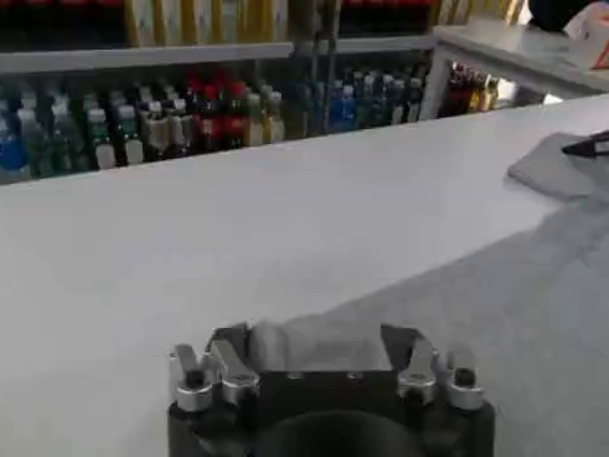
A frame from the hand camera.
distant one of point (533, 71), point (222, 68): point (222, 68)
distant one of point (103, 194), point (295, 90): point (295, 90)
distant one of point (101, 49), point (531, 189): point (101, 49)
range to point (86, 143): 1.063m
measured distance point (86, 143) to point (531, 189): 1.051m
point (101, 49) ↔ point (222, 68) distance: 0.390m
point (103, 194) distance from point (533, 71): 1.017m
